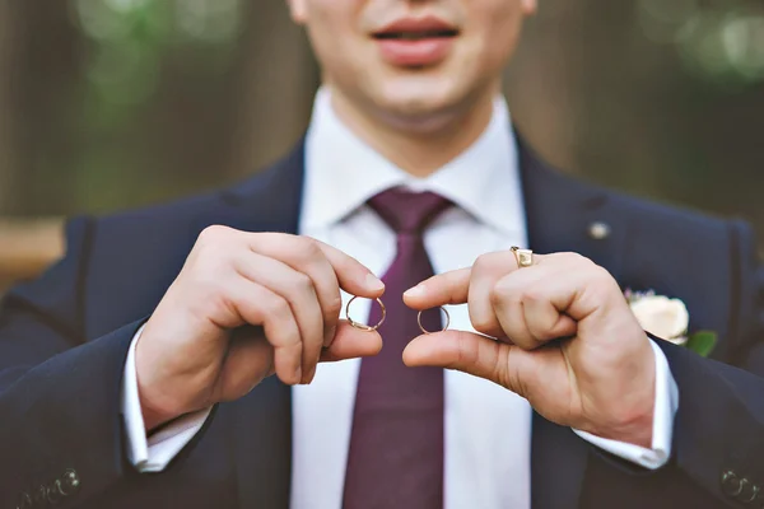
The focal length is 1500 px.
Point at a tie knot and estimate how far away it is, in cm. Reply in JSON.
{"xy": [408, 209], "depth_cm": 101.1}
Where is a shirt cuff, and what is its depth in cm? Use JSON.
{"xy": [161, 439], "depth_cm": 85.3}
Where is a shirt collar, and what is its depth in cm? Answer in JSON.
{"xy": [374, 174], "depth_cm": 102.3}
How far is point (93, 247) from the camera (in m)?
1.04
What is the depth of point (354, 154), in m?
1.04
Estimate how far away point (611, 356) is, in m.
0.81
